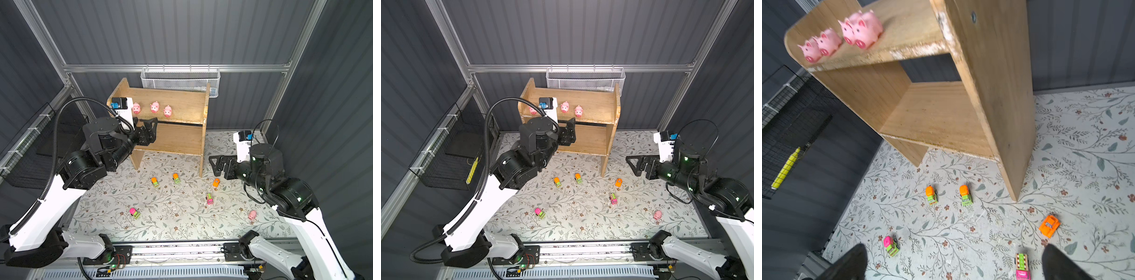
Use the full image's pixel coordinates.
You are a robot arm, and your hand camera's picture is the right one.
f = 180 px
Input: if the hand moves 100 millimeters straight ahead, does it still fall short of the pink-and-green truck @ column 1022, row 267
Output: yes
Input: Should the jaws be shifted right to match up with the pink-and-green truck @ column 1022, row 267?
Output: yes
